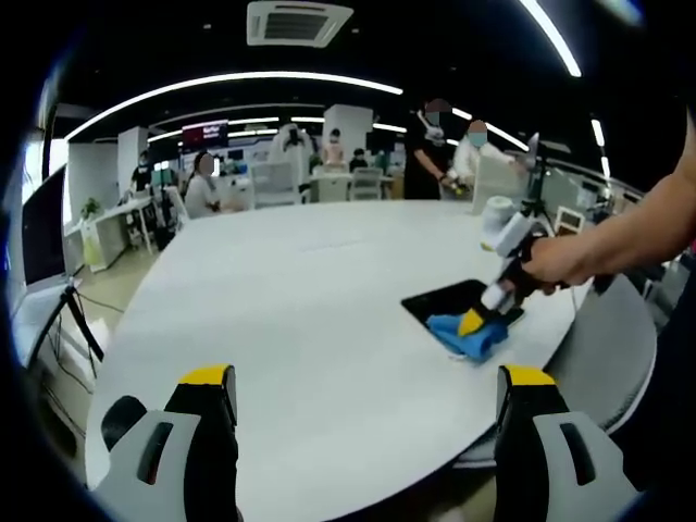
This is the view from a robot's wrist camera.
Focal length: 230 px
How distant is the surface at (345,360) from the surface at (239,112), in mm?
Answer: About 6088 millimetres apart.
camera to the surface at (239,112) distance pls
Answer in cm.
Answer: Looks like 409.3 centimetres.
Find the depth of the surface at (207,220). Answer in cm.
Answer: Roughly 92.4 centimetres.
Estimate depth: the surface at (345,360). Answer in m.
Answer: 0.293 metres, roughly.
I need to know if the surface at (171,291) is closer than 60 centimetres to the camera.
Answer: yes
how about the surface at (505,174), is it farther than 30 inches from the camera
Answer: yes
